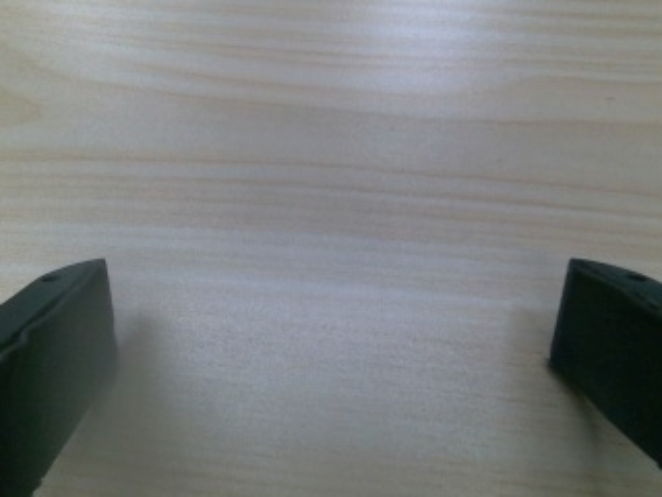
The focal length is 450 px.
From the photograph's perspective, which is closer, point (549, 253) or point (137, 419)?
point (137, 419)

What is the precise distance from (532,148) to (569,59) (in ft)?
0.146

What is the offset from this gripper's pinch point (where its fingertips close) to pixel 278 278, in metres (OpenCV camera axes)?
(-0.013, 0.002, 0.007)

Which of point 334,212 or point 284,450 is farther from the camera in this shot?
point 334,212

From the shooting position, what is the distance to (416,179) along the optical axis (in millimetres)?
137

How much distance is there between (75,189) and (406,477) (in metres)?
0.116

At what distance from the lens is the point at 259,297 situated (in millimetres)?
117

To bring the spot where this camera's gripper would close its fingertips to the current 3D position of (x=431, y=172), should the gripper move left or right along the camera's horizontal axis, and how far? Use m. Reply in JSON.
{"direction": "right", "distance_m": 0.031}

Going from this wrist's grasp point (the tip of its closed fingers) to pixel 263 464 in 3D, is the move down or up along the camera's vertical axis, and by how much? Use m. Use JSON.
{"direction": "down", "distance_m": 0.043}

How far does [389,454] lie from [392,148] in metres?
0.087

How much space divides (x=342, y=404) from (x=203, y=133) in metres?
0.089

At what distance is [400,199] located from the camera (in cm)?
13.4

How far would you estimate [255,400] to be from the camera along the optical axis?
0.349ft

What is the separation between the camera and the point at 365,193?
13.4 cm

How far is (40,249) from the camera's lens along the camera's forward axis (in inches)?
4.57

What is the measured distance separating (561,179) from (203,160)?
109mm

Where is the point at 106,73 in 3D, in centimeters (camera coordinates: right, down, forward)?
(-7.5, -5.9, 14.4)

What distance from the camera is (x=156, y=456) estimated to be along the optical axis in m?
0.099

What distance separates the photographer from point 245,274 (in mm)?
119

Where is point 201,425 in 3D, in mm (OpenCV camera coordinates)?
(-30, 41, 103)

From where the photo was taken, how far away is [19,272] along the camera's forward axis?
0.113 m

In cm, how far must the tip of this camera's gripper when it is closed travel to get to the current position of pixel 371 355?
2.3

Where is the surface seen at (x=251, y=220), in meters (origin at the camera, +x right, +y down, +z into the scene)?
(-0.023, -0.008, 0.126)

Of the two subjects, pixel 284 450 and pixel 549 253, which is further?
pixel 549 253

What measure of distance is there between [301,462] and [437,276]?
0.194 ft
